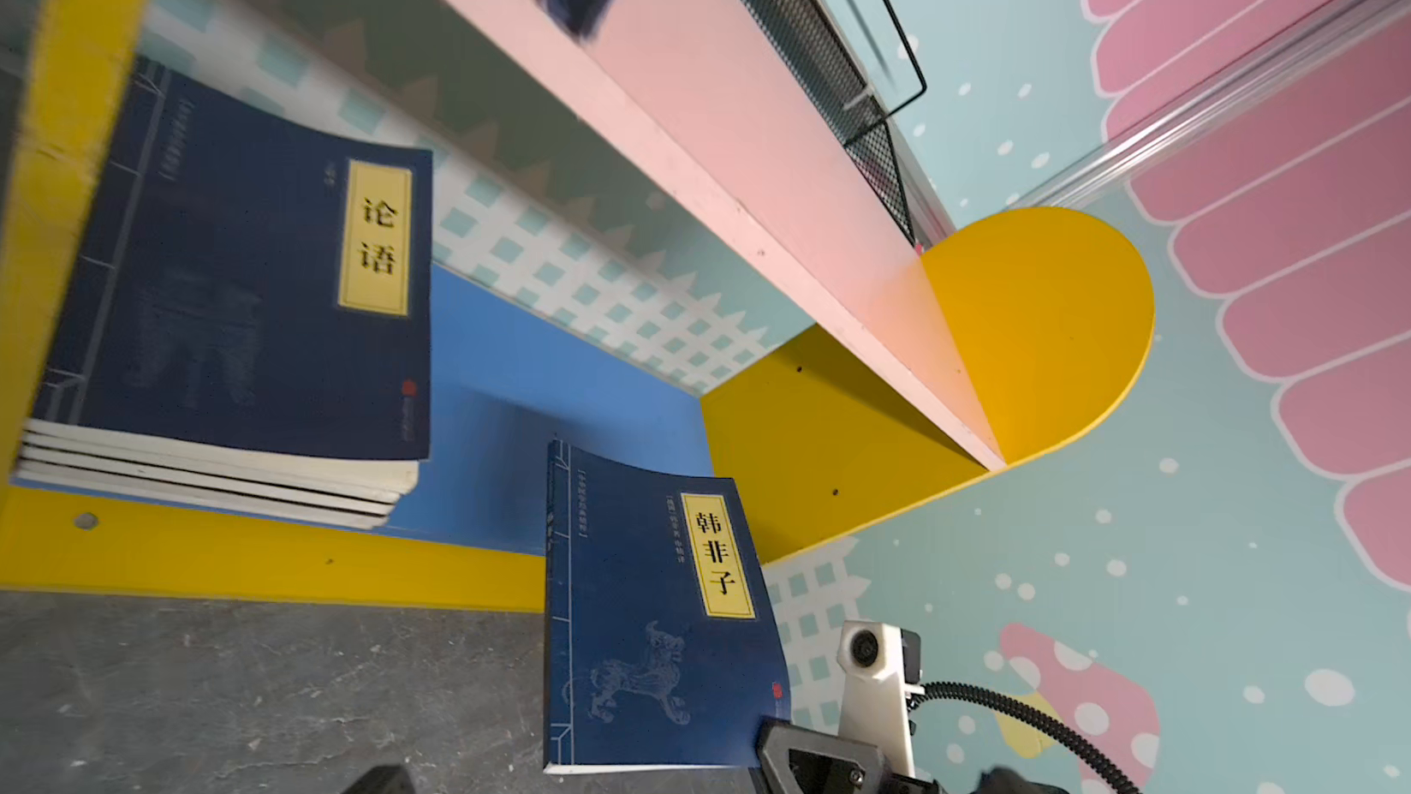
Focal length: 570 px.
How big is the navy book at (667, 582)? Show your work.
Physical size: about 16.2 cm
Opposite edges: (667, 474), (667, 767)
Apparent size = 767 - 474 = 293 px
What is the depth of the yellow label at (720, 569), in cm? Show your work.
Physical size: about 7.8 cm
Opposite edges: (703, 494), (731, 617)
Apparent size = sqrt((731 - 703)^2 + (617 - 494)^2) = 126 px
Depth = focal length * physical size / apparent size = 570 * 7.8 / 126 = 35.3 cm
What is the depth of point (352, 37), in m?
0.457
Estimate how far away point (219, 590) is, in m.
0.364
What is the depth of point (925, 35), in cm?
55.9
